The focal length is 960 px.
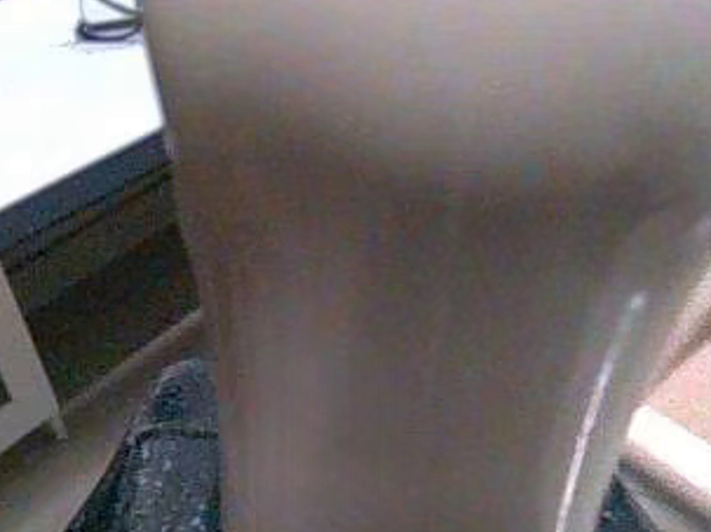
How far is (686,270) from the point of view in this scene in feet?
0.19

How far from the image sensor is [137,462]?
0.07 meters

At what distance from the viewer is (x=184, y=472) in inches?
2.54

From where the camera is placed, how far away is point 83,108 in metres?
0.47
